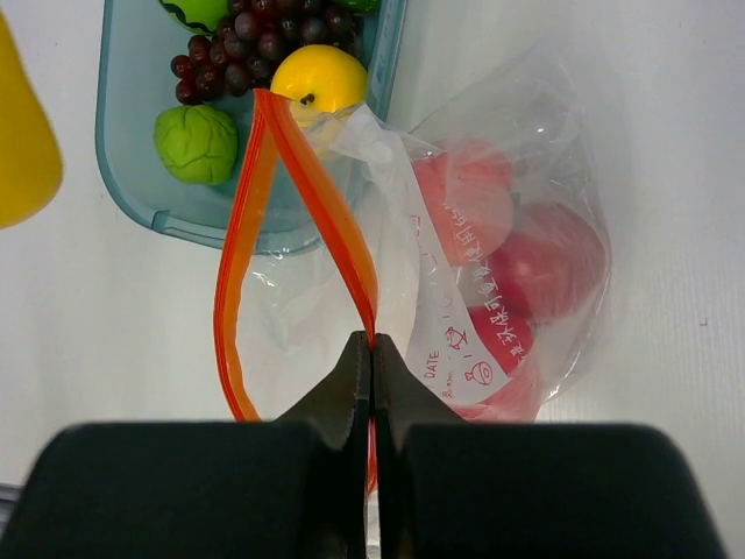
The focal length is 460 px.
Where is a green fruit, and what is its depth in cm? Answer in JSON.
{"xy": [194, 136], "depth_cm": 37.0}
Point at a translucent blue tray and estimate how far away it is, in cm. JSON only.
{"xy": [141, 43], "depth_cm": 38.3}
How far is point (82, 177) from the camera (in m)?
0.503
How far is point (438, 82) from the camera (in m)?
0.359
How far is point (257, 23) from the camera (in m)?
0.337
